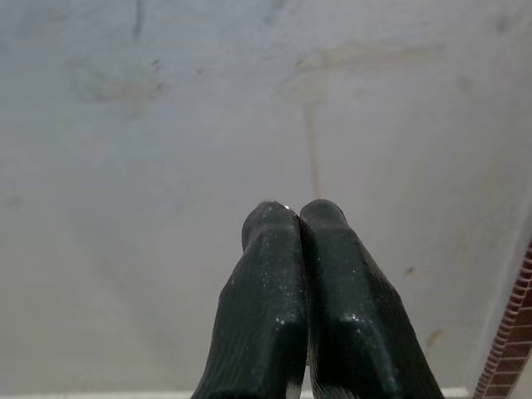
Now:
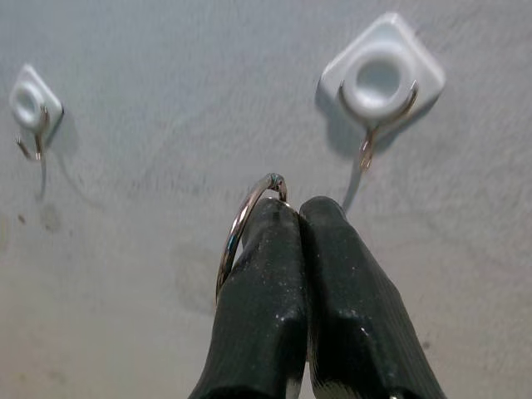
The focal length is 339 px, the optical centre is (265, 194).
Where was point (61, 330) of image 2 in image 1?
[49, 144]
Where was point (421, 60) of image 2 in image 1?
out of view
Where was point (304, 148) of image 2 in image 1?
out of view
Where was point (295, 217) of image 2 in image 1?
on the gripper
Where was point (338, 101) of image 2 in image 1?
out of view
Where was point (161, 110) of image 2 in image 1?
out of view
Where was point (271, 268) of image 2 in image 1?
on the gripper
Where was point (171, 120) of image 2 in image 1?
out of view
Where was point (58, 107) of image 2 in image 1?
out of view
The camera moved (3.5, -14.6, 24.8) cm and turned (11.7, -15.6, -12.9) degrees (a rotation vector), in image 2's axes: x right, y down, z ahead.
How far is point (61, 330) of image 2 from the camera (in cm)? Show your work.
In image 1: (49, 144)
Lens distortion: small
With the camera's turn undone = (49, 144) rotated by (-11.7, 15.6, 12.9) degrees = (171, 184)
Disparity in y = 184 − 330 = -146 px
Pixels from centre = 184 − 194 = -10 px
Depth = (focal length × move down − pixels from centre × move ahead) ÷ disparity = (339 × (-14.6) − (-10) × 24.8) ÷ (-146) = (-4949.4 − (-248)) ÷ (-146) = -4701.4 ÷ (-146) = 32.2 cm
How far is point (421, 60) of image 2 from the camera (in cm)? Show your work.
In image 1: out of view, so can't triangulate
Depth ≈ 13.1 cm
